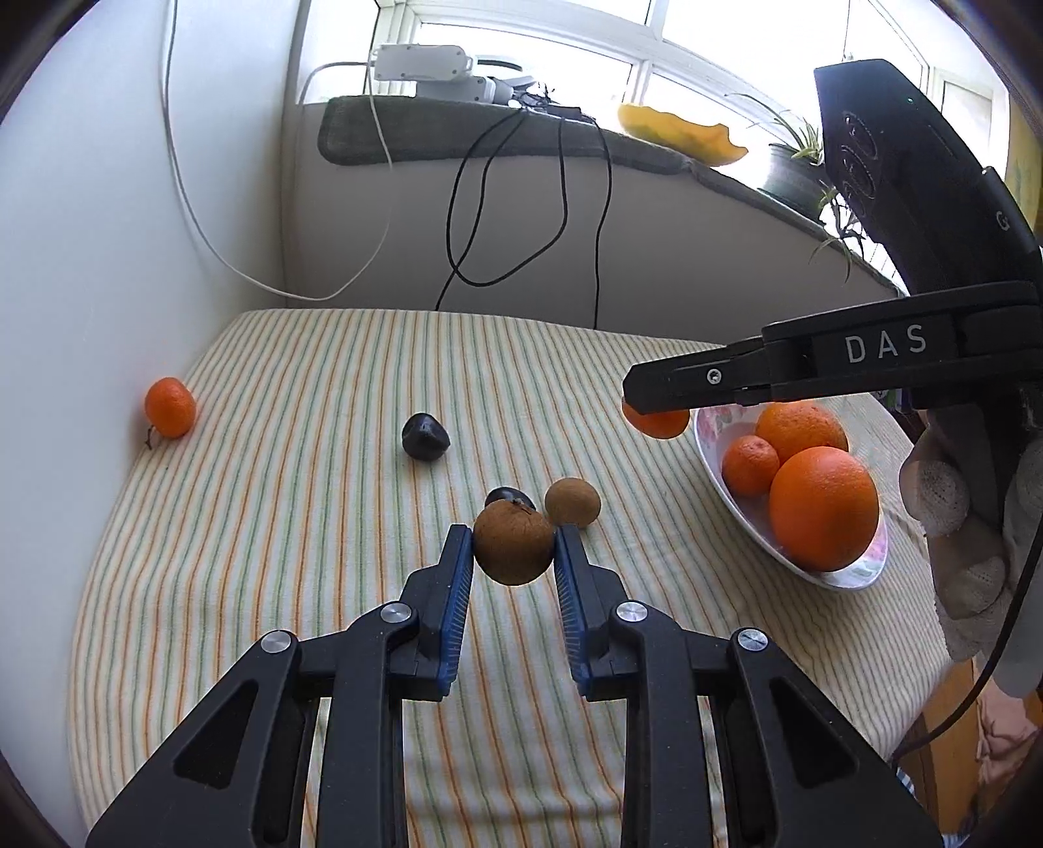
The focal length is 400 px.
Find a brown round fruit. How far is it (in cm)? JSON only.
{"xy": [512, 534], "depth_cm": 11.3}
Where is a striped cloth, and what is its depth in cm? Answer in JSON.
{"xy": [291, 513], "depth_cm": 17.3}
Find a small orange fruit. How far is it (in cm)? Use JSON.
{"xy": [823, 505], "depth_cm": 15.0}
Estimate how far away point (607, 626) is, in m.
0.076
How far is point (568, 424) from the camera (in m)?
0.255
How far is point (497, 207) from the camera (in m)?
0.390
